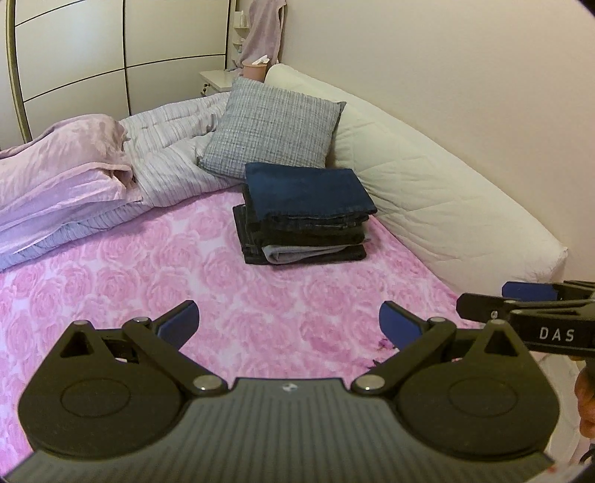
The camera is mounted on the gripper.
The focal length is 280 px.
What's the z-distance of the crumpled blanket at 63,156 from the camera?
Answer:
52.4 centimeters
Is the cushion at 273,127 more than 54 centimeters from where the picture was taken? Yes or no?
Answer:
yes
What's the camera depth reading for the surface at 257,263?
Answer:
66.0 centimeters
